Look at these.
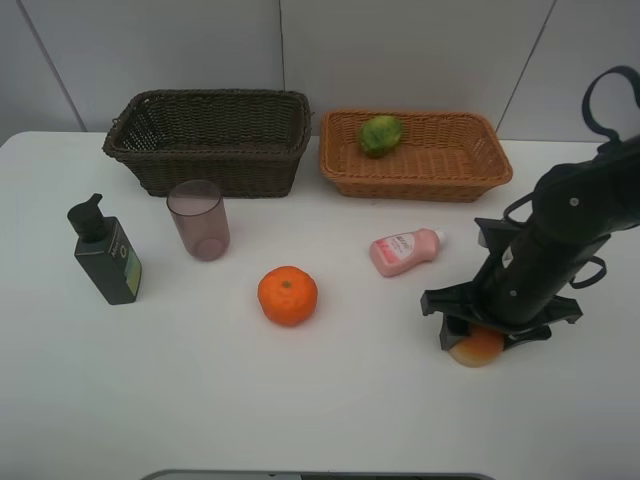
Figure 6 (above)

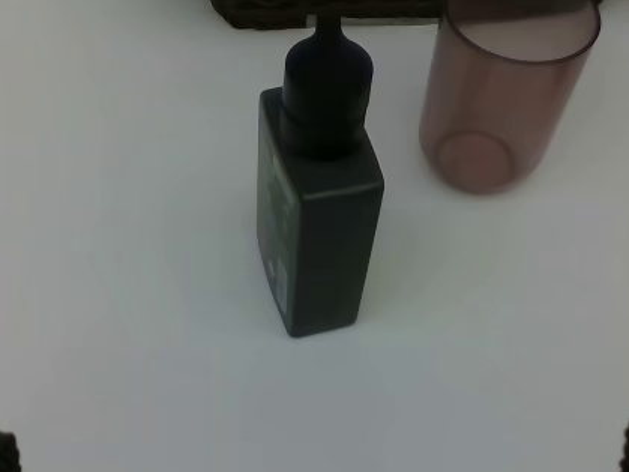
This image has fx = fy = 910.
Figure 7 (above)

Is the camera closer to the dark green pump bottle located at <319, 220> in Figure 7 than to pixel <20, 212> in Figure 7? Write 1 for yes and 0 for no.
1

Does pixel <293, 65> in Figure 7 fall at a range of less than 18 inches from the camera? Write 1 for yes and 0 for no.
1

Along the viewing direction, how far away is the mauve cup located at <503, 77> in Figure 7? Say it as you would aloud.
Fifteen inches.

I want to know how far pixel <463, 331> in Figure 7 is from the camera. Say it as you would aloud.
Seventeen inches.

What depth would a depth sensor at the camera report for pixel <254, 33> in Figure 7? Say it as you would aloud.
Twenty-one inches.

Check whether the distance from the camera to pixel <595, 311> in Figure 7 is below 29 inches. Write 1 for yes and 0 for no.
1

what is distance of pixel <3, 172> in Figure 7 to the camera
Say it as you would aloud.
Eighteen inches.

